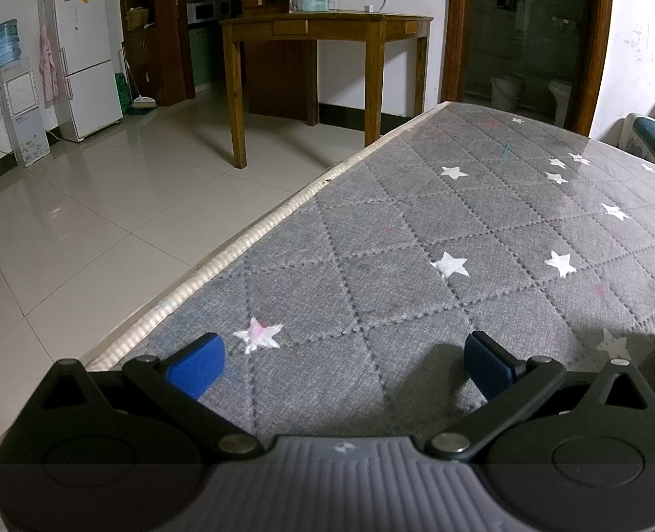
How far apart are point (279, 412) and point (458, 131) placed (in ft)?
1.216

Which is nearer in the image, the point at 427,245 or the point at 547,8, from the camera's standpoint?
the point at 427,245

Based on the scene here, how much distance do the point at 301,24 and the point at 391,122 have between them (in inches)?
40.43

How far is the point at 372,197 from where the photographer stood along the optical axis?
0.267 metres

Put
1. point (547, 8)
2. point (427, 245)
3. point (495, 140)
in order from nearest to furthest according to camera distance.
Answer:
point (427, 245), point (495, 140), point (547, 8)

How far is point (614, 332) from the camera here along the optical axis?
6.11 inches

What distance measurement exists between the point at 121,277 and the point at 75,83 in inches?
89.86

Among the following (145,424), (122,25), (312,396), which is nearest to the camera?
(145,424)

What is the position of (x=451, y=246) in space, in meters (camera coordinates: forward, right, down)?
(0.220, 0.078, -0.012)

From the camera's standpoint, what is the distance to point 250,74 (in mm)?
2447

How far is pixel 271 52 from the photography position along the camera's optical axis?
223.7 cm

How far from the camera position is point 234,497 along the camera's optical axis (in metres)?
0.049

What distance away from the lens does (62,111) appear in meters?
2.406

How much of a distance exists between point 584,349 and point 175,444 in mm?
186

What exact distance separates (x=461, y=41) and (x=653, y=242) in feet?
6.175

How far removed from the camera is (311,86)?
2208 mm

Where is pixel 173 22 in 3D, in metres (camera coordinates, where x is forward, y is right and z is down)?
(2.603, -1.480, -2.237)

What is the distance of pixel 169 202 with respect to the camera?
1.620 meters

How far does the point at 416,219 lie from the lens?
0.799ft

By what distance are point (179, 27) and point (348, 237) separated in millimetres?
3609

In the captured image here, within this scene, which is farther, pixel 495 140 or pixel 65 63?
pixel 65 63

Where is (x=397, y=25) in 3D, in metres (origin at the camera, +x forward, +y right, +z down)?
(1.231, 0.275, -0.983)

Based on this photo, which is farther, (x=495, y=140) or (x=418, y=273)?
(x=495, y=140)
